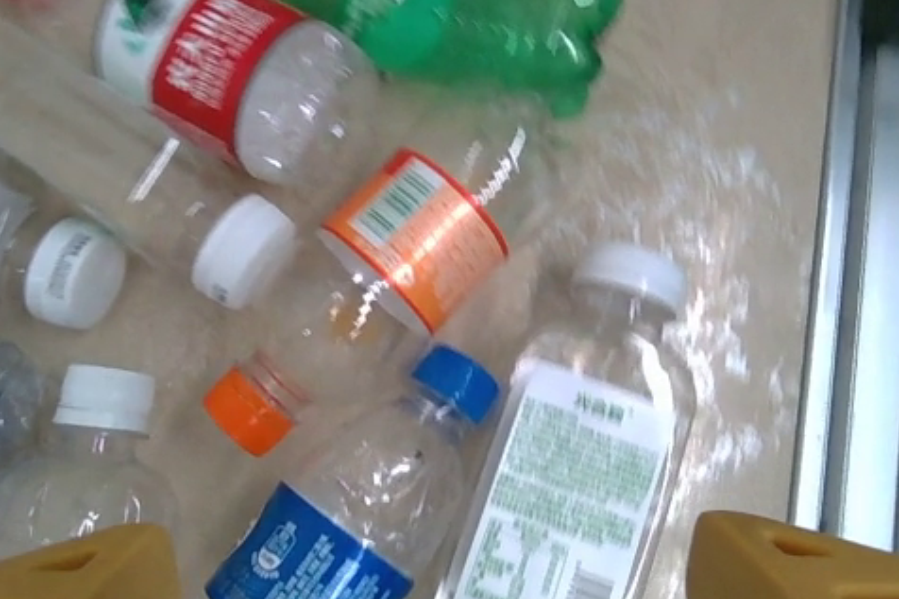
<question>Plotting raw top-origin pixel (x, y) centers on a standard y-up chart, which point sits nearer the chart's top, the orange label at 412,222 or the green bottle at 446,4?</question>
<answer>the orange label</answer>
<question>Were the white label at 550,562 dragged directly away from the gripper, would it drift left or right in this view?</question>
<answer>right</answer>
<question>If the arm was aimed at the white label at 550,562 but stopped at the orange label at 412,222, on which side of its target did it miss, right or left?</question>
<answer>left</answer>
